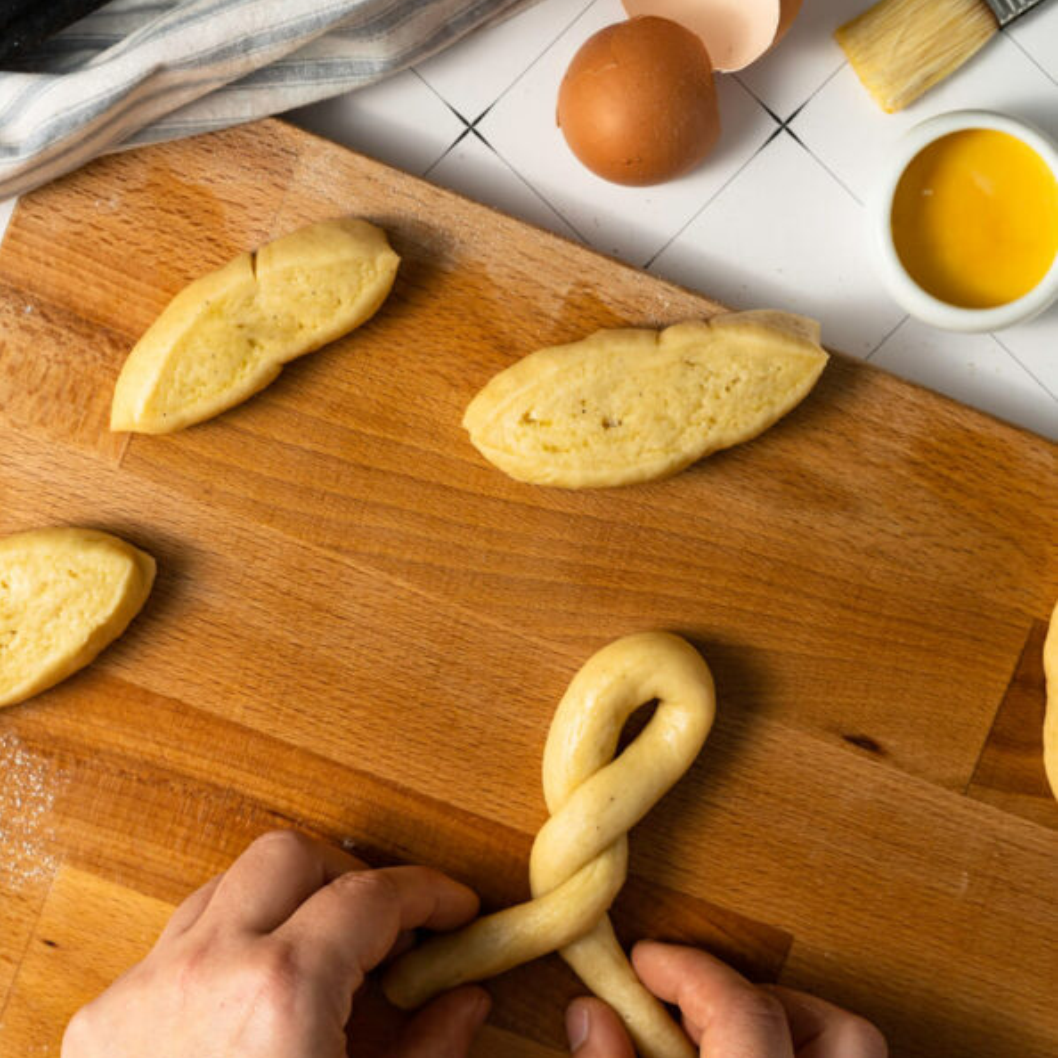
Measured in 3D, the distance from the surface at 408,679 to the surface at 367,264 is 10.9 centimetres.
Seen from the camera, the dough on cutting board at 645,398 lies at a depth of 53.6 centimetres.
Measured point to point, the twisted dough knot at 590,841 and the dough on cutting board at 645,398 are 11.5 centimetres apart.
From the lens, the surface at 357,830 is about 55.1 centimetres away.
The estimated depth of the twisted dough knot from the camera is 53.4 centimetres.
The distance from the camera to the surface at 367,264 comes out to 53.2 centimetres.
